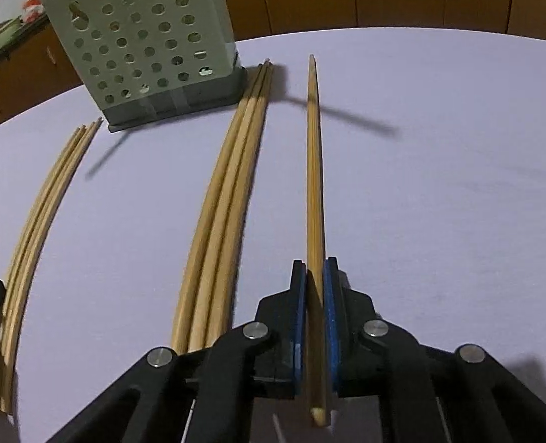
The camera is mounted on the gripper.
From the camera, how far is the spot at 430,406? 5.0 cm
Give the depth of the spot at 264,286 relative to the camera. 14.2 cm
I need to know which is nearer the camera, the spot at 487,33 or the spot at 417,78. The spot at 417,78
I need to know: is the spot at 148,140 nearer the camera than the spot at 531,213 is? Nope
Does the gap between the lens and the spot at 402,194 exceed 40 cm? Nope
